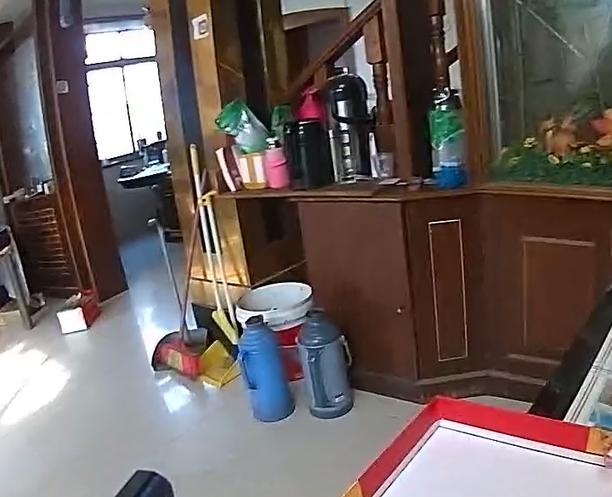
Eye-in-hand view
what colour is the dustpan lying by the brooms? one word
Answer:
Yellow
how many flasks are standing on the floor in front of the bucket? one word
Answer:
Two
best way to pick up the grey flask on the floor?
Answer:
by its side handle, kept upright
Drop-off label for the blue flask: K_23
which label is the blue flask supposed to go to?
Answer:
K_23
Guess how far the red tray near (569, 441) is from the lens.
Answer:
32 centimeters
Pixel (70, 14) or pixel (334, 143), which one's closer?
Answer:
pixel (334, 143)
